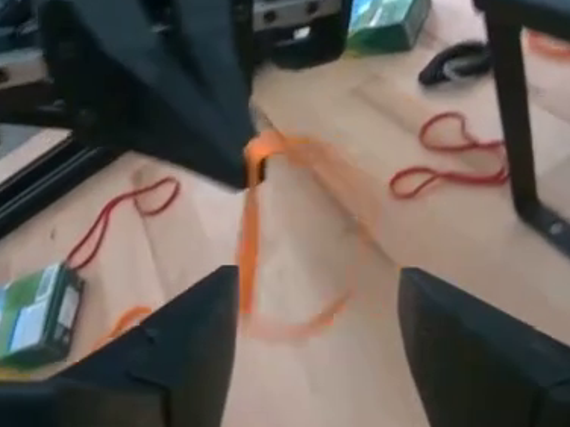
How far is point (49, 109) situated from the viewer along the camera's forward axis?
0.557 feet

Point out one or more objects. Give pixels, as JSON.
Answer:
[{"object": "orange rubber band", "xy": [284, 235]}]

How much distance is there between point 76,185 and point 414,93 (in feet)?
1.131

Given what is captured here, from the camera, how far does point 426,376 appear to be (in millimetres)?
92

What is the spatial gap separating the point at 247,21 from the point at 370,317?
16.6cm

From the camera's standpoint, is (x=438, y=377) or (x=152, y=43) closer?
(x=438, y=377)

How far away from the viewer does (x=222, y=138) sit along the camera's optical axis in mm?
128

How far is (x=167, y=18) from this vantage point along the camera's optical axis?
17.0 cm

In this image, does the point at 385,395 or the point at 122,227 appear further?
the point at 122,227

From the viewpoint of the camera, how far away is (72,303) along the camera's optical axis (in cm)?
36.8

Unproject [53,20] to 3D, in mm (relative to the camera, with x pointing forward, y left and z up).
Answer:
(140, 67, 56)

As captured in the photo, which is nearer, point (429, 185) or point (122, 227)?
point (429, 185)

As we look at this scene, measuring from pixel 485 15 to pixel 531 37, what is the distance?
0.209 metres

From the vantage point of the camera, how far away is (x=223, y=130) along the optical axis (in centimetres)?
12.9

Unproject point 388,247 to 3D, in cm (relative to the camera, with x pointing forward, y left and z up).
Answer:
(29.0, -6.1, -2.0)

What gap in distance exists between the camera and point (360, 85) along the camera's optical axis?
0.403 metres

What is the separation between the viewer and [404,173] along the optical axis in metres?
0.320

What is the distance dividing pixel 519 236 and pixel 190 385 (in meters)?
0.234
